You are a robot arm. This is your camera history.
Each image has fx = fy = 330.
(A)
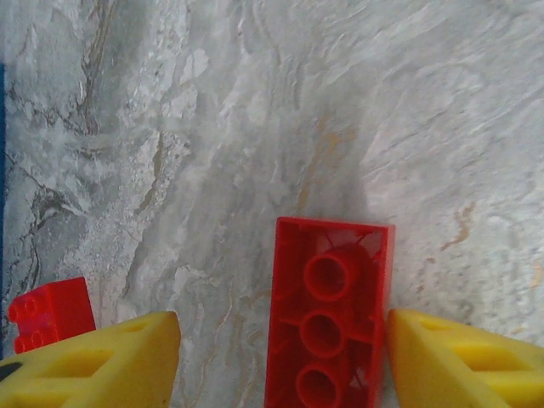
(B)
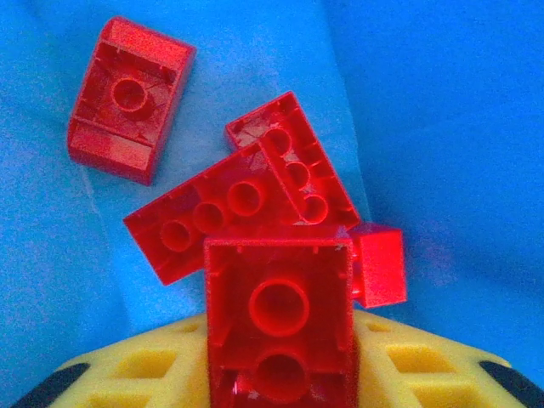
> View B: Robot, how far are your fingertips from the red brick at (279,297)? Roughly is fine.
The straight-line distance between the gripper tips and the red brick at (279,297) is 20 mm.
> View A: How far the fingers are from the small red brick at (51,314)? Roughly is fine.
The distance from the fingertips to the small red brick at (51,314) is 124 mm.
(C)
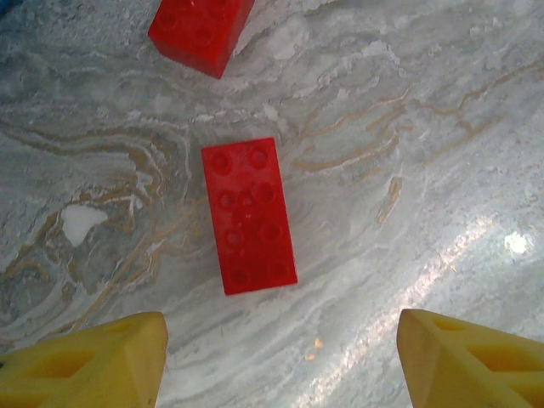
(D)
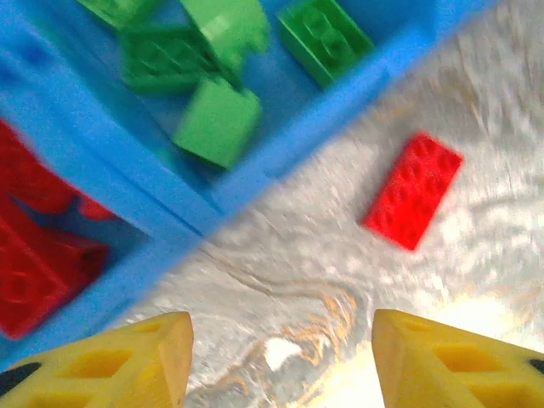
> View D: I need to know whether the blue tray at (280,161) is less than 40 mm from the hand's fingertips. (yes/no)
No.
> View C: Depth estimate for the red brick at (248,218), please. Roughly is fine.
The red brick at (248,218) has a depth from the camera of 141 mm.
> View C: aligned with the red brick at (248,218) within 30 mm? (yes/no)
Yes.
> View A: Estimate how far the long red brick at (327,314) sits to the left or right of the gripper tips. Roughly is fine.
The left/right gap between the gripper fingers and the long red brick at (327,314) measures 13 mm to the right.
